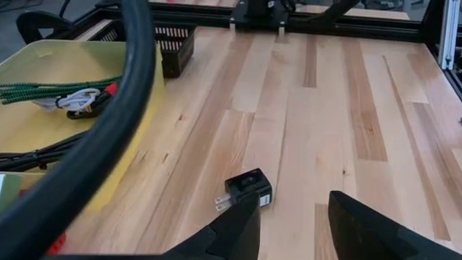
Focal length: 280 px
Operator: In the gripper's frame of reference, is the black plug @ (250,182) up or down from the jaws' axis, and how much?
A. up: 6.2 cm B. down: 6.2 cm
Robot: B
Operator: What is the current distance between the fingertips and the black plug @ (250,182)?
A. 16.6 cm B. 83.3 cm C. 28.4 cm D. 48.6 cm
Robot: A
